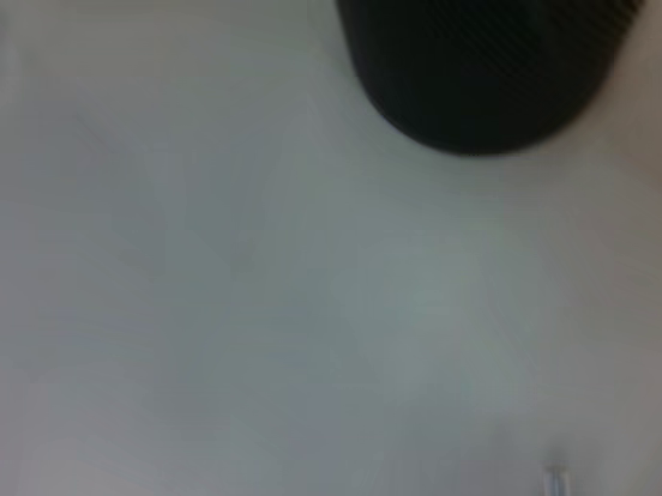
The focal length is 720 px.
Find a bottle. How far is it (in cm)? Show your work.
Location: (545, 68)
Edges: (359, 77), (605, 77)
Size in the image = 605 − 359 = 246 px
Real size ≈ 6.9 cm
Depth = focal length × real size ÷ size in the image = 720 × 6.9 ÷ 246 = 20.2 cm
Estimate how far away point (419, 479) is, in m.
0.201
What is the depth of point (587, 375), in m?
0.202
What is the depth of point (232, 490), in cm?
20.4
